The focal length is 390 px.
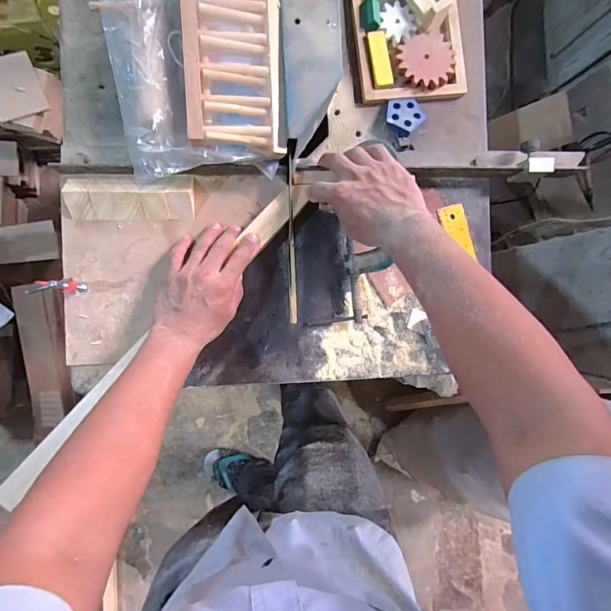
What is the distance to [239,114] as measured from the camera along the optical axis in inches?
18.59

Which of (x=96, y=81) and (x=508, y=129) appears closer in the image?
(x=96, y=81)

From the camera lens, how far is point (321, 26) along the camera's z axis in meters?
0.477

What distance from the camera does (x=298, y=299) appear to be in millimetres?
564

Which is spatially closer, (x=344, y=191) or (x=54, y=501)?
(x=54, y=501)

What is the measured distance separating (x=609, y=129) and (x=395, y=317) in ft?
2.148

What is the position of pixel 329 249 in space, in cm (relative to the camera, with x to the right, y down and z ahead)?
(3.4, -8.1, 56.4)

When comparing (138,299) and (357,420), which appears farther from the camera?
(357,420)

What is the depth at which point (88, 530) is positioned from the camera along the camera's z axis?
0.963 feet

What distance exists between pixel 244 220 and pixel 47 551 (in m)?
0.408

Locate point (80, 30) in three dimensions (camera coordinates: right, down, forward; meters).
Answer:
(-0.301, -0.368, 0.526)

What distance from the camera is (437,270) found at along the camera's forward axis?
1.214ft

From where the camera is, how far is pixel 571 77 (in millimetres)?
1329

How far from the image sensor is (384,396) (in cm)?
130.3

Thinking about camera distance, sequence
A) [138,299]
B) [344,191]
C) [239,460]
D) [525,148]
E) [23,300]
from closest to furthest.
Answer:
[344,191] → [138,299] → [525,148] → [23,300] → [239,460]

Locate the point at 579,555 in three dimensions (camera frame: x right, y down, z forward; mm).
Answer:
(141, 129, 203)

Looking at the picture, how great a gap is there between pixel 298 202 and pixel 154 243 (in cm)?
20.3

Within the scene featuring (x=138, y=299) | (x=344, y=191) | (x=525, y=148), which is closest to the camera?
(x=344, y=191)

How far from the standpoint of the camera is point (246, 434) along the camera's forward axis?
4.272ft

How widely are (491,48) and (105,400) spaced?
179.3cm

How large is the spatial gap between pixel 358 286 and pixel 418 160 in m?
0.210

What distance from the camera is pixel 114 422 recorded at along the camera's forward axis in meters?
0.355

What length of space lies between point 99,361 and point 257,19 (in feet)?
1.576
